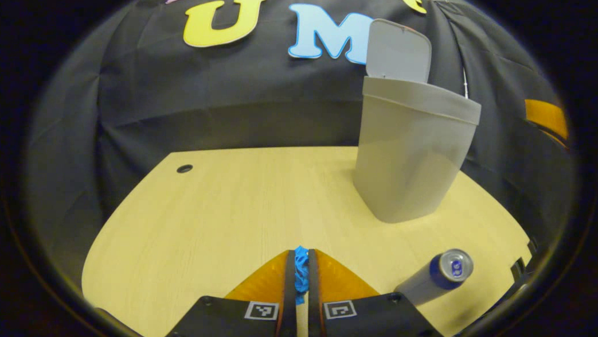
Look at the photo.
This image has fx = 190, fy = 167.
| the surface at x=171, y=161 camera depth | 0.572 m |
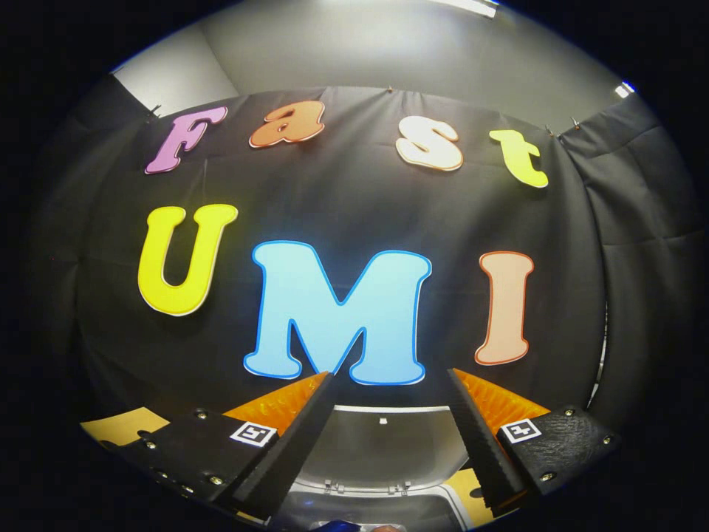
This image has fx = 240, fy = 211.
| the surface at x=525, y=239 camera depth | 0.442 m |
